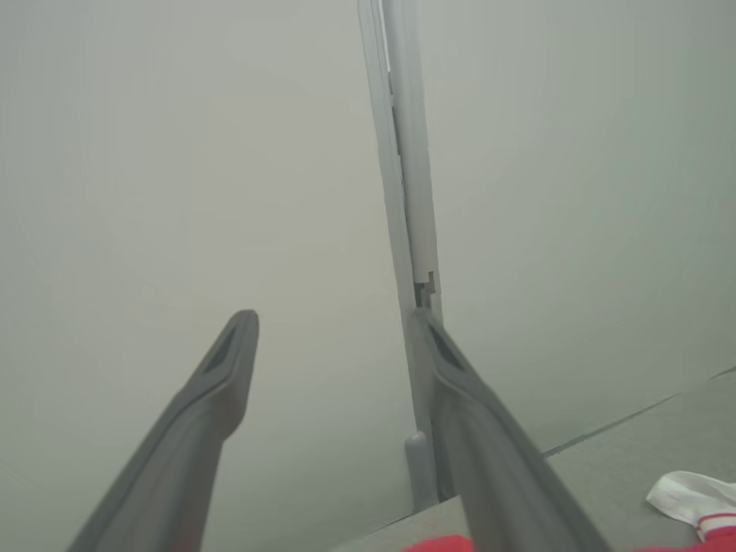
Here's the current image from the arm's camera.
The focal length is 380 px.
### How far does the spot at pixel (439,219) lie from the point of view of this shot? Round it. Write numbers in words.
Fifty-five centimetres.

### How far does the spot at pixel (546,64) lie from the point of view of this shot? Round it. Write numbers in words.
Fifty-six centimetres.

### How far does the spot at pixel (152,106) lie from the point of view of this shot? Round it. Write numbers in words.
Thirty-eight centimetres.

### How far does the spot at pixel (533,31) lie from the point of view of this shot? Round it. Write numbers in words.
Fifty-four centimetres.

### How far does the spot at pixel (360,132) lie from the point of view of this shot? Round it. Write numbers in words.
Forty-eight centimetres.

